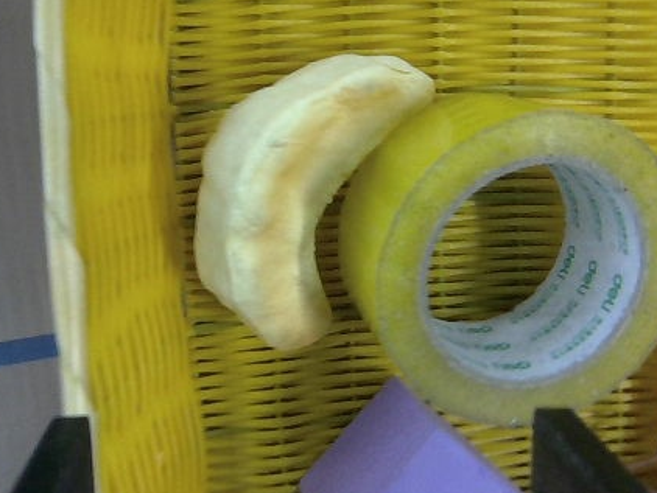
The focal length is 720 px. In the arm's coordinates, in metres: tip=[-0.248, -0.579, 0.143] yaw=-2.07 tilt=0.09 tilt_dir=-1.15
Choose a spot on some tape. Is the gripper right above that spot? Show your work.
Tape: at (559, 350)
Spot straight below the gripper: (273, 318)
Offset right in the image ≈ 0.105 m
Offset up in the image ≈ -0.015 m
Image right, in the arm's axes = (cos(yaw), sin(yaw)) = (cos(-2.07), sin(-2.07)) = (-0.479, -0.878)
Image up, in the arm's axes = (-sin(yaw), cos(yaw)) = (0.878, -0.479)
Move = offset right · image right + offset up · image up = 0.105 · (-0.479, -0.878) + (-0.015) · (0.878, -0.479) = (-0.063, -0.085) m
Target = tip + move = (-0.248, -0.579) + (-0.063, -0.085) = (-0.311, -0.664) m
Length of the move = √((-0.063)² + (-0.085)²) = 0.106 m
Lined up (within 0.02 m)? 0.106 ≥ 0.02, so no
